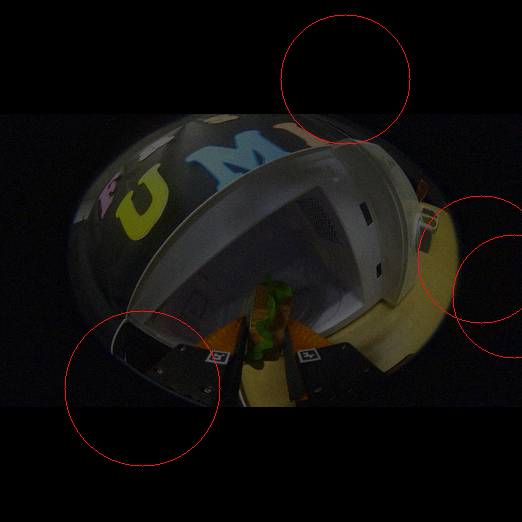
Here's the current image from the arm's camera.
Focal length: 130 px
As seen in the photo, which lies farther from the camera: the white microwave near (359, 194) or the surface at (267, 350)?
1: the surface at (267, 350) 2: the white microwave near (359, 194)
1: the surface at (267, 350)
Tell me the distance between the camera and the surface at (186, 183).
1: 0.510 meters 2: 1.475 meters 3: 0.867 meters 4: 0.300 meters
4: 0.300 meters
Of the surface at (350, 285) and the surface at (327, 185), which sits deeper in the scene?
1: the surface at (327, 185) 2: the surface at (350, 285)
2: the surface at (350, 285)
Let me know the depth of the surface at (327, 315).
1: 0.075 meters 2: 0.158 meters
2: 0.158 meters
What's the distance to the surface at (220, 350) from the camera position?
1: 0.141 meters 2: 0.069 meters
2: 0.069 meters
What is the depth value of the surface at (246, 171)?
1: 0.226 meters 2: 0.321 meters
2: 0.321 meters
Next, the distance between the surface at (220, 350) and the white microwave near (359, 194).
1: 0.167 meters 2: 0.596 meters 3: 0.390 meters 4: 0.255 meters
1: 0.167 meters
